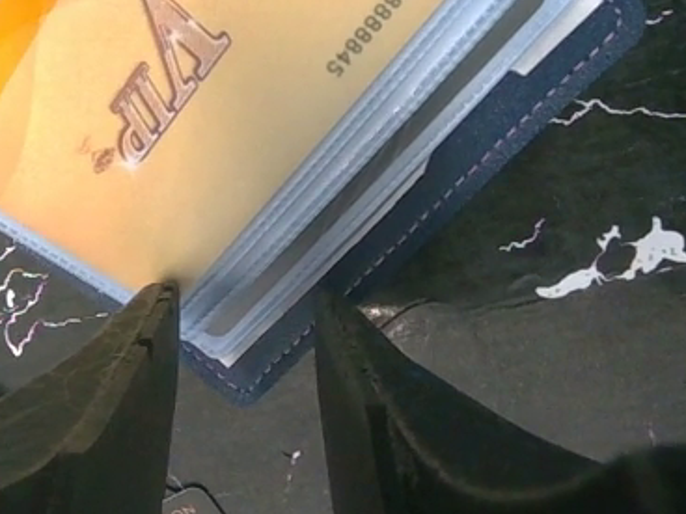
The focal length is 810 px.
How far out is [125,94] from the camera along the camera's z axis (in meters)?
0.124

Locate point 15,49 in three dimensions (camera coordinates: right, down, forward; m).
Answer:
(-0.051, -0.033, 0.120)

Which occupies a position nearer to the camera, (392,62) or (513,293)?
(392,62)

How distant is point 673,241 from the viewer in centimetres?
14.8

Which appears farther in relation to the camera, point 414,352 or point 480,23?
point 414,352

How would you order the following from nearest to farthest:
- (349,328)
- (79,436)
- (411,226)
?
(79,436)
(349,328)
(411,226)

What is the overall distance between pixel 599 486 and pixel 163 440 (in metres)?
0.098

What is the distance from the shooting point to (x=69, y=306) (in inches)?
6.30

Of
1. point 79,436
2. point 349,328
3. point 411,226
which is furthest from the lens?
point 411,226

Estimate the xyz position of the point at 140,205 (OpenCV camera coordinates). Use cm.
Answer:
(-3.5, -0.9, 13.4)

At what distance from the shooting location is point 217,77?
123 millimetres

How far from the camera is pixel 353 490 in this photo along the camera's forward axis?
0.315 feet

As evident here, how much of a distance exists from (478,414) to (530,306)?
68 millimetres

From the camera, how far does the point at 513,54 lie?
12.6cm

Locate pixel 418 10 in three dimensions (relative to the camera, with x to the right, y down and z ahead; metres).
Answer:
(0.011, -0.036, 0.118)

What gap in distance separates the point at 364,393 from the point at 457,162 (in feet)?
0.183

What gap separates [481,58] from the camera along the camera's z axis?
125mm

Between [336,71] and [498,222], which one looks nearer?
[336,71]

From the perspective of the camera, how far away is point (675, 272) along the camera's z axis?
151 mm

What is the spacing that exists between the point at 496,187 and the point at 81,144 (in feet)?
0.236

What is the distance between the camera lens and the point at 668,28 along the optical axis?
13.2cm

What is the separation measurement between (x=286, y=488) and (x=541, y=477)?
11.5cm

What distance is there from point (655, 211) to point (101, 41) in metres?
0.098
